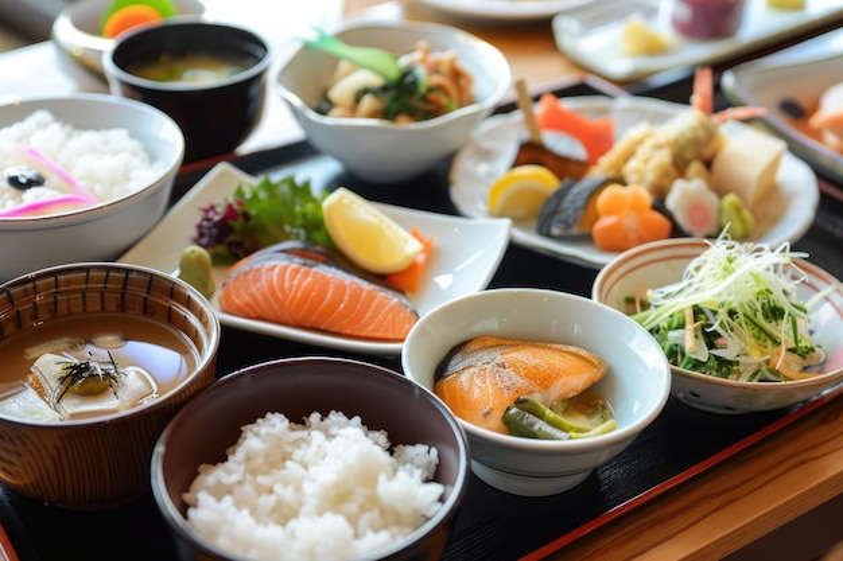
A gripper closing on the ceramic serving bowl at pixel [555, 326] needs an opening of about 11.9 centimetres.
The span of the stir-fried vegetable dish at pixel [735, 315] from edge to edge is 8.4 centimetres.
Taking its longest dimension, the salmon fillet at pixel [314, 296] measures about 9.8 centimetres.
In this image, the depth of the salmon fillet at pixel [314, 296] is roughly 70.7 centimetres.
